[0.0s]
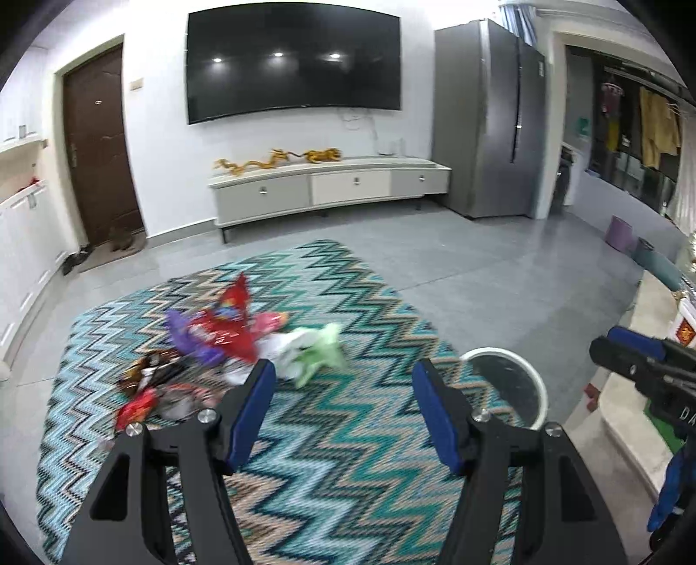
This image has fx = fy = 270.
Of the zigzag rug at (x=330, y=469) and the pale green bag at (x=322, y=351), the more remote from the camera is the pale green bag.
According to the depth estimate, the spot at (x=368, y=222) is 71 inches from the camera.
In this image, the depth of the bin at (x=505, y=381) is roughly 22 inches.
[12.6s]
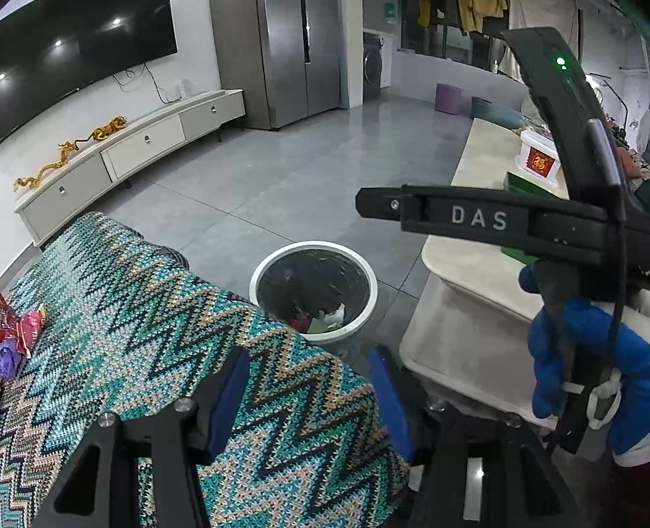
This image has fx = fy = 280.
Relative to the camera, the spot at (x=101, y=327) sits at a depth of 8 inches.
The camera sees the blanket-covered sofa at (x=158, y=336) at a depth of 8 inches.
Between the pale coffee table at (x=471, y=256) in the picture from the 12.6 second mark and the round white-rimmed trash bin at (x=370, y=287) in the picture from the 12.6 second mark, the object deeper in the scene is the round white-rimmed trash bin.
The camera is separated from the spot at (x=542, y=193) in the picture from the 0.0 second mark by 78 inches.
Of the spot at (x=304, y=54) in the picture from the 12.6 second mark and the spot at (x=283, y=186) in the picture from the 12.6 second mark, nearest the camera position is the spot at (x=283, y=186) in the picture from the 12.6 second mark.
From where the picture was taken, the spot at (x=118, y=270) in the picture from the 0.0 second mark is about 55 inches away.
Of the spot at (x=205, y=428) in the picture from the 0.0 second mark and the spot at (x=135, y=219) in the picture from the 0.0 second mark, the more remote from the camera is the spot at (x=135, y=219) in the picture from the 0.0 second mark.
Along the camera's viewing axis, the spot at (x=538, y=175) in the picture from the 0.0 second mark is 75 inches out.
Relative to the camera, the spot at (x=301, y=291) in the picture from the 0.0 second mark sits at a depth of 16 inches.
